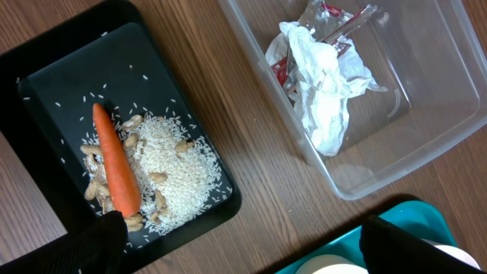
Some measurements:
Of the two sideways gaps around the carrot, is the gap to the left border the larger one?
no
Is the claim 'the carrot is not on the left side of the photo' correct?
no
